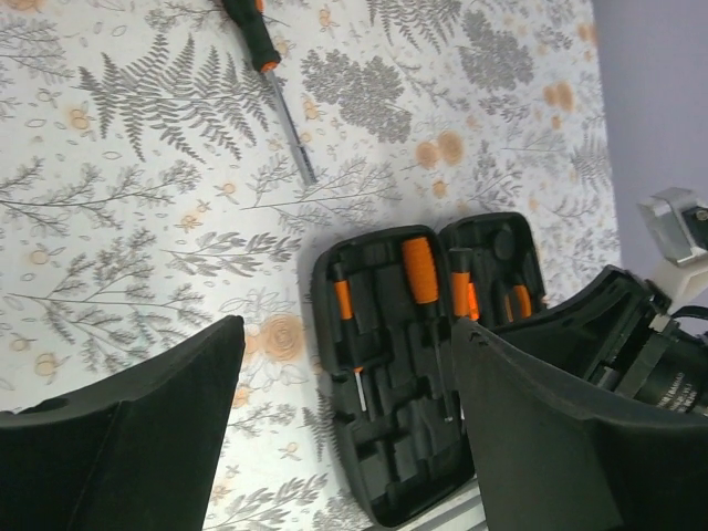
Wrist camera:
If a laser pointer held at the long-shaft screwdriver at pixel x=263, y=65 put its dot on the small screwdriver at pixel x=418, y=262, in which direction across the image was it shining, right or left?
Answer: right
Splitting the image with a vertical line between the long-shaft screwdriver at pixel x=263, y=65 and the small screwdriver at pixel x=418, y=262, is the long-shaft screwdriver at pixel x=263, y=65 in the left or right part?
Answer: left
